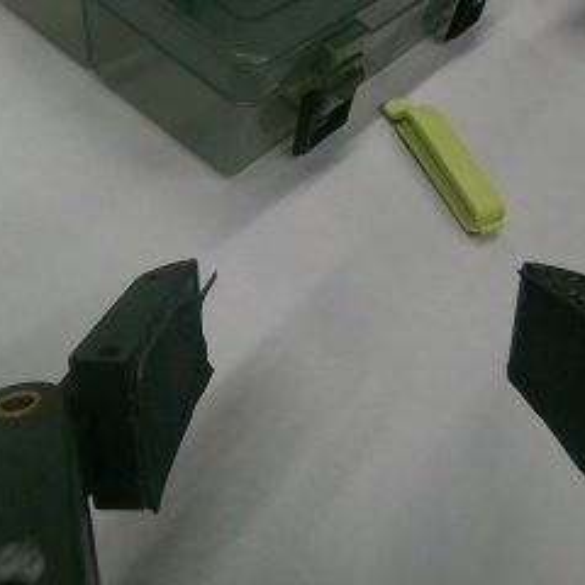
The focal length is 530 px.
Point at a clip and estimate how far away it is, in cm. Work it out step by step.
Location: (447, 181)
Endpoints: (428, 175), (466, 149)
Size in the image = √((466 - 428)² + (175 - 149)²) = 46 px
Physical size ≈ 1.6 cm
Depth = focal length × physical size / size in the image = 530 × 1.6 / 46 = 18.4 cm
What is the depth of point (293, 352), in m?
0.147
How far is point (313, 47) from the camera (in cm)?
15.1
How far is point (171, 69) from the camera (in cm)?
15.2
